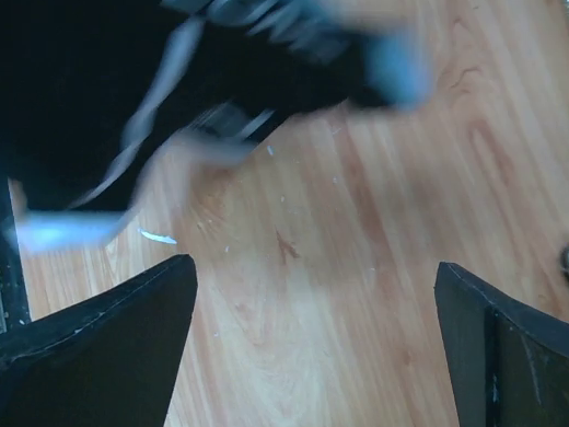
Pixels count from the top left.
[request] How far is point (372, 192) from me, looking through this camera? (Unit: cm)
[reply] about 33.3 cm
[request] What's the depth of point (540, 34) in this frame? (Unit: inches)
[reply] about 12.7 in
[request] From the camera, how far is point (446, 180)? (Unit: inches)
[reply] about 12.7 in
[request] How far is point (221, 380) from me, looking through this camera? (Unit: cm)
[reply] about 33.5 cm
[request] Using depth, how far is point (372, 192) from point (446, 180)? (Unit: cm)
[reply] about 5.3 cm
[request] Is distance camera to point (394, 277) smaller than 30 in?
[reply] yes
